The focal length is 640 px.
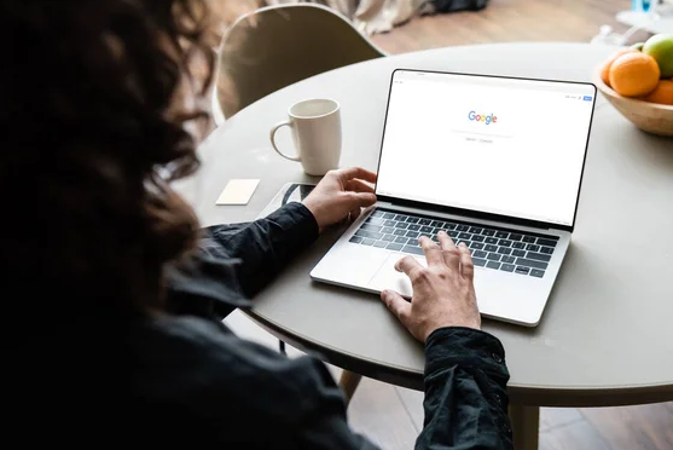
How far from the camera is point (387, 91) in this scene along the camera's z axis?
1.44m

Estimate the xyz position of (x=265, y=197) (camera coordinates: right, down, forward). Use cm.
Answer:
(-13, -5, 113)

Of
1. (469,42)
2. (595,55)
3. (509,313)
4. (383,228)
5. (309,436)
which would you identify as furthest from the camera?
(469,42)

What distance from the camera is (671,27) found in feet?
11.3

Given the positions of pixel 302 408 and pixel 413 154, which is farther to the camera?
pixel 413 154

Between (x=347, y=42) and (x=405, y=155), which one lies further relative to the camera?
(x=347, y=42)

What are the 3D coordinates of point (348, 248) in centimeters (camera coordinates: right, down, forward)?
(2, 4, 97)

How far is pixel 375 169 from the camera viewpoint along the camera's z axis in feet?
3.81

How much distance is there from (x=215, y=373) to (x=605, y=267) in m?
0.62

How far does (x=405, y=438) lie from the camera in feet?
5.28

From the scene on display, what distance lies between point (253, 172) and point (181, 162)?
667 millimetres

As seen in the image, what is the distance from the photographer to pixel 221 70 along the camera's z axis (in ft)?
5.85

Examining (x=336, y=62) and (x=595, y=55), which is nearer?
(x=595, y=55)

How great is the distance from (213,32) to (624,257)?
2.10 feet

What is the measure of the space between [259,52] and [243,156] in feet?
2.26

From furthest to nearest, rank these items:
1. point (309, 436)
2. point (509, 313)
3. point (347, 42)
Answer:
point (347, 42) → point (509, 313) → point (309, 436)

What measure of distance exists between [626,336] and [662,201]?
0.33m

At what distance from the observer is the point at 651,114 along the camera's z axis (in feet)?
3.62

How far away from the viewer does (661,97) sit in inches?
43.5

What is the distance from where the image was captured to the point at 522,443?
102 centimetres

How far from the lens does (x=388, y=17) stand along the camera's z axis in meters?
4.44

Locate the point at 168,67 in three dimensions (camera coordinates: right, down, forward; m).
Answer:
(-0.13, -0.12, 0.49)

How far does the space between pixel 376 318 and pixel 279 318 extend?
131 millimetres
